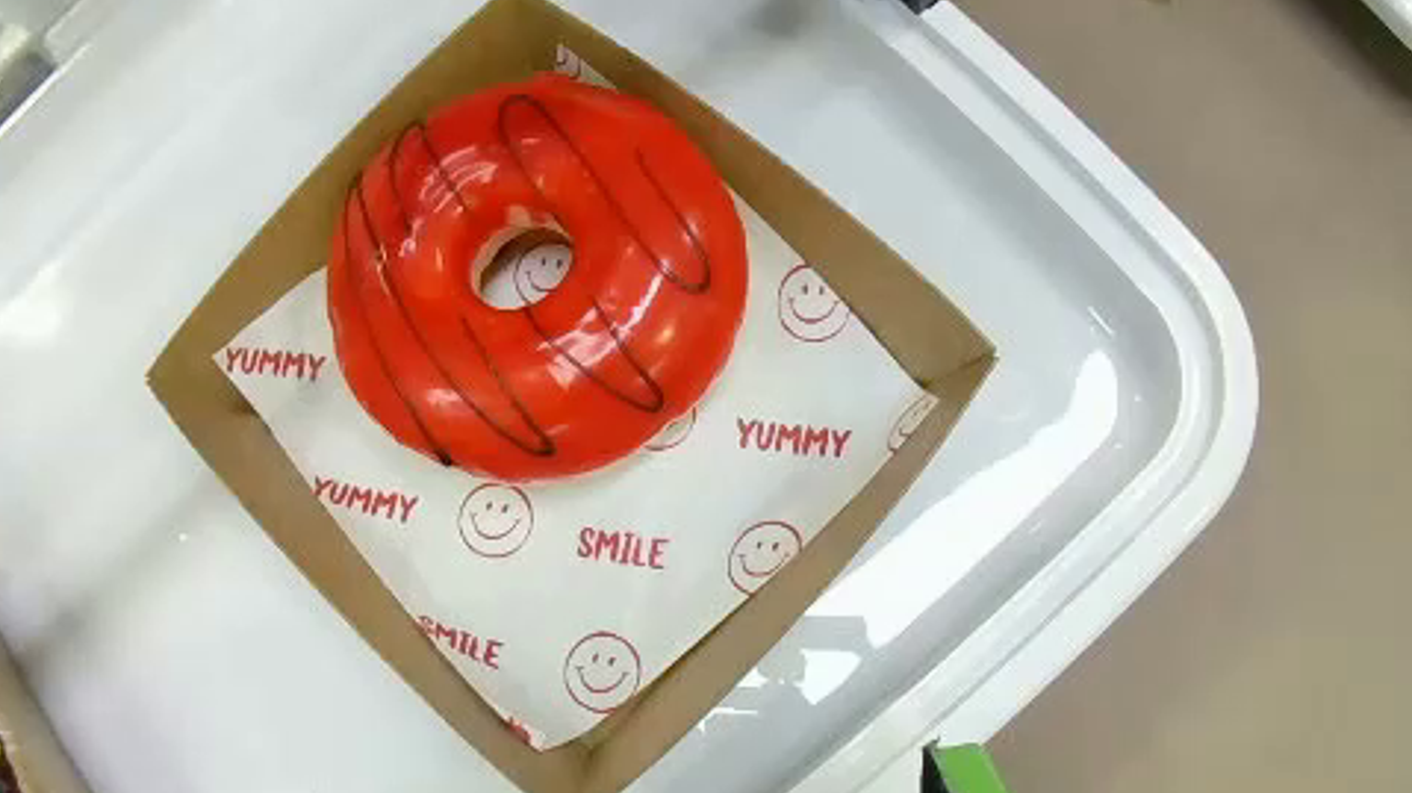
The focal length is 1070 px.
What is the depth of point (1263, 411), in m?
0.23
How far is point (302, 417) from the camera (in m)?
0.24
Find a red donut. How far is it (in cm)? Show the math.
Pixel: (555, 387)
Edge pixels: (369, 408), (698, 150)
Size in the image = sqrt((698 - 369)**2 + (408 - 150)**2) = 418 px
Real size ~ 9.0 cm
Depth = focal length * real size / size in the image = 1070 * 9.0 / 418 = 23.0 cm
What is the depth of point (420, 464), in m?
0.24
